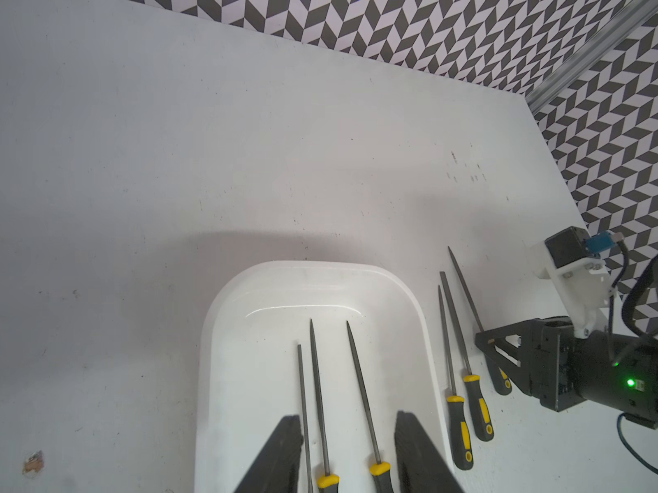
The surface at 316,344 further away than the surface at 429,78?
1) Yes
2) No
=> 2
Check which of the surface at 34,408 and the surface at 167,232 is farther from the camera.
1) the surface at 34,408
2) the surface at 167,232
=> 2
Depth of the surface at 395,341 from the viewer?
1) 0.25 m
2) 0.47 m
3) 1.66 m
4) 0.89 m
=> 1
